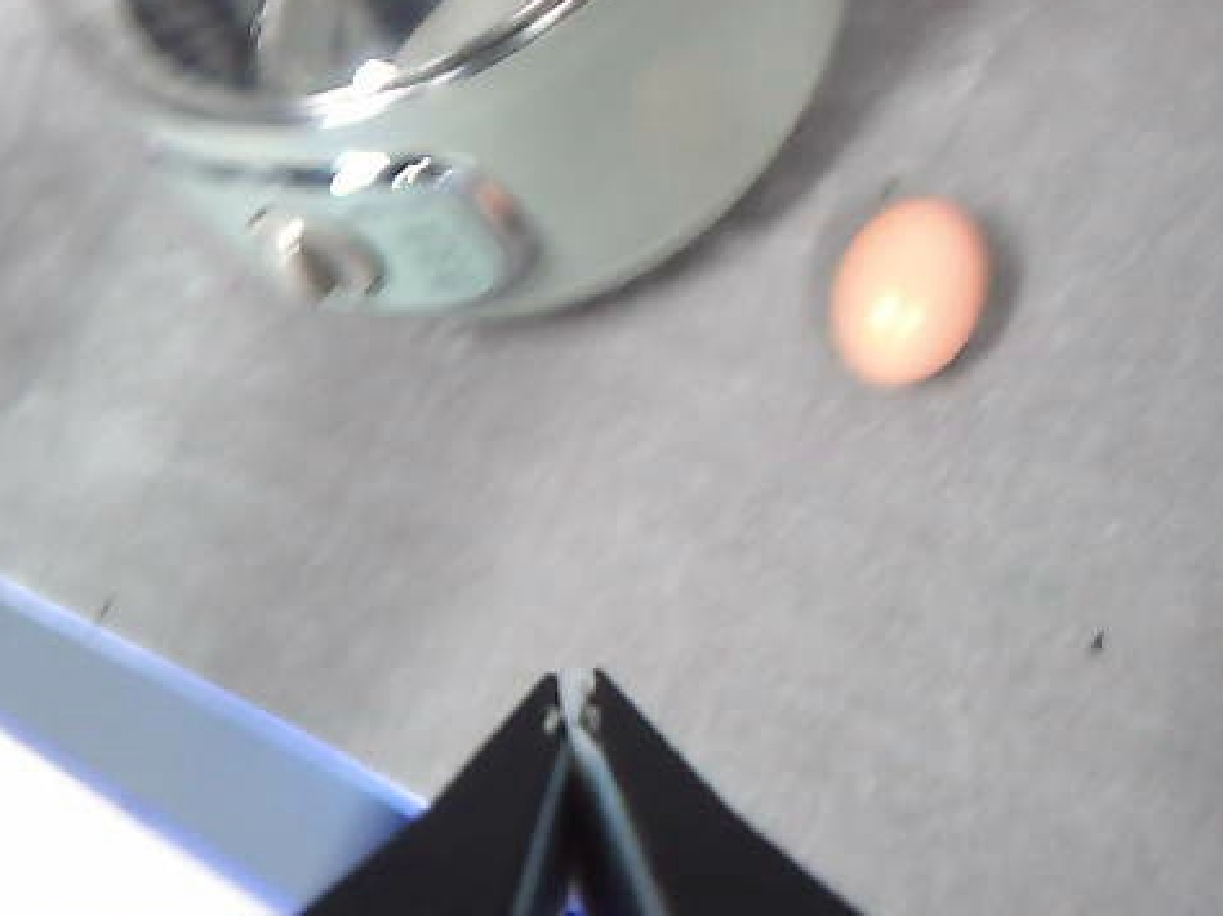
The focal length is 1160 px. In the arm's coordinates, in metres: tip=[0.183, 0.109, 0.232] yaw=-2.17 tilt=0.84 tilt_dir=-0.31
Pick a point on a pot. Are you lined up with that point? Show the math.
Pot: at (584, 96)
Spot straight below the gripper: (806, 887)
Offset right in the picture ~ -0.031 m
Offset up in the picture ~ 0.192 m
Picture right, in the arm's axes = (cos(yaw), sin(yaw)) = (cos(-2.17), sin(-2.17)) = (-0.564, -0.826)
Picture up, in the arm's axes = (-sin(yaw), cos(yaw)) = (0.826, -0.564)
Move = offset right * picture right + offset up * picture up = -0.031 * (-0.564, -0.826) + 0.192 * (0.826, -0.564) = (0.176, -0.083) m
Target = tip + move = (0.183, 0.109) + (0.176, -0.083) = (0.359, 0.026) m
Length of the move = sqrt(0.176**2 + (-0.083)**2) = 0.195 m
Lined up (within 0.02 m)? 0.195 >= 0.02, so no
